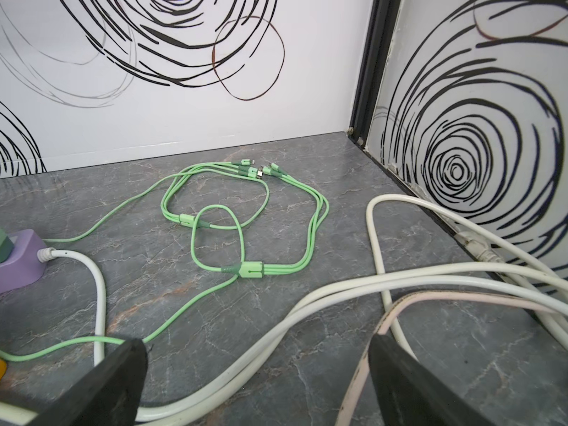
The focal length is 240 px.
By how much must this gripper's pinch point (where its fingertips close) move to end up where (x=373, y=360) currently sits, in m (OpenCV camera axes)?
(0.046, 0.003, 0.002)

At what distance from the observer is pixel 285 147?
427 mm

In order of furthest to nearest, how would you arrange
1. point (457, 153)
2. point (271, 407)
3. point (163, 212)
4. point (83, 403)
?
1. point (457, 153)
2. point (163, 212)
3. point (271, 407)
4. point (83, 403)

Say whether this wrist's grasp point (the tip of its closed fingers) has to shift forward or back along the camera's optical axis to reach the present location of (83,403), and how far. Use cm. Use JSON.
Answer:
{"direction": "back", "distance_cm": 3.7}

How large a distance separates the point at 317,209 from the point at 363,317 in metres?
0.12

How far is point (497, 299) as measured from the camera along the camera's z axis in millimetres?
211

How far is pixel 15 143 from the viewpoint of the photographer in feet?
1.22

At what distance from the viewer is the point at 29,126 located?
1.193 feet

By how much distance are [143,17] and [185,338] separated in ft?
1.37

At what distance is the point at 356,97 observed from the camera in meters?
0.47

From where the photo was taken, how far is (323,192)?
0.33 meters

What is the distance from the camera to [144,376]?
88mm

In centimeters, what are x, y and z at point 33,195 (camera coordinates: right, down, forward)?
(-38.5, -2.6, 32.0)

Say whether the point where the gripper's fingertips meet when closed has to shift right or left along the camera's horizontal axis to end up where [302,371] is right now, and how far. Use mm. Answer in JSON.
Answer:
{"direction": "right", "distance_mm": 25}

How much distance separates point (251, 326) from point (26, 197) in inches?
15.67

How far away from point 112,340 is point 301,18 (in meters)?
0.47

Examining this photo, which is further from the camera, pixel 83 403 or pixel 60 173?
pixel 60 173

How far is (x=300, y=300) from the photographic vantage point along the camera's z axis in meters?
0.22

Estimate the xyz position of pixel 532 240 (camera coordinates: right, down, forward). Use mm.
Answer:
(245, 26, 270)

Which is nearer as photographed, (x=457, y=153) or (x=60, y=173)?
(x=457, y=153)

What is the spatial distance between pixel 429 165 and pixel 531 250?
15.3cm

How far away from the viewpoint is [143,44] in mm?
346

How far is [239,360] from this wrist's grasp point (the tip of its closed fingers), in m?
0.09

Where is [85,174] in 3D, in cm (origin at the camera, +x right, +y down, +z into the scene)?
(-33.7, -6.2, 36.4)

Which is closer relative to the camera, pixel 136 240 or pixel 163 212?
pixel 136 240

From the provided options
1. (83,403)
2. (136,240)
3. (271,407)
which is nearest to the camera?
(83,403)

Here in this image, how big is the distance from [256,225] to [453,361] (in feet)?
0.66
